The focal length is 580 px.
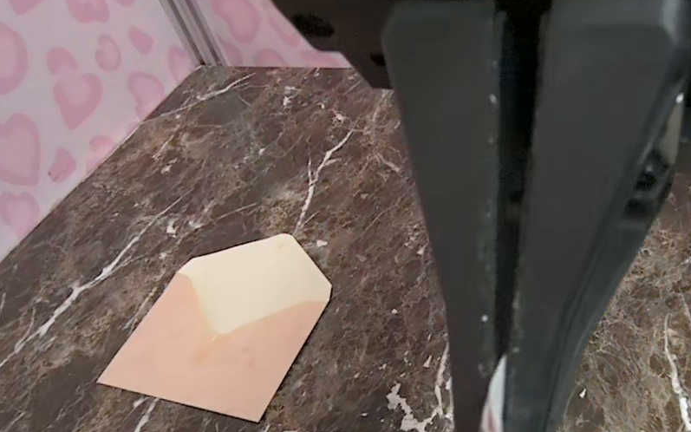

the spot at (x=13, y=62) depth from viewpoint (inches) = 30
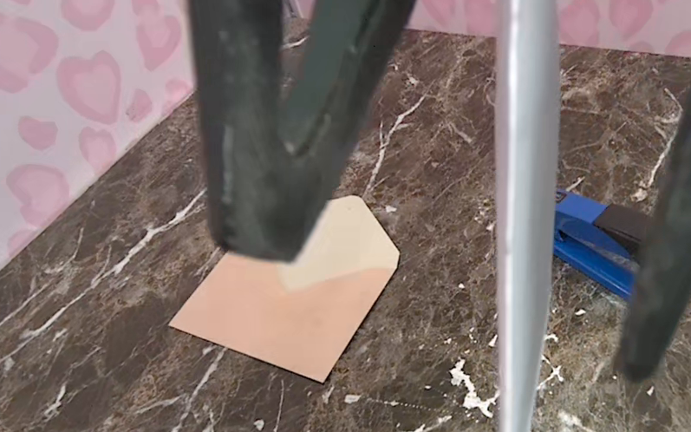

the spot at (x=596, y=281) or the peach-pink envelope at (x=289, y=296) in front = spot at (x=596, y=281)
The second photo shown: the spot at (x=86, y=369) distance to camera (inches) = 21
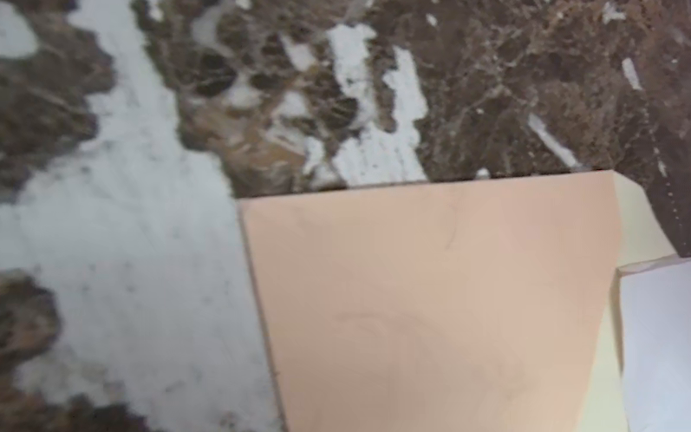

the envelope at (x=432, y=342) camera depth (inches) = 5
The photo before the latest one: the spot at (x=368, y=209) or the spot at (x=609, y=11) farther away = spot at (x=609, y=11)
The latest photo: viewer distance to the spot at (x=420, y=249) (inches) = 5
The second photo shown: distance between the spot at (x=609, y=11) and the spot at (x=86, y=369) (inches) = 25
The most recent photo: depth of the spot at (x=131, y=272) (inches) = 4
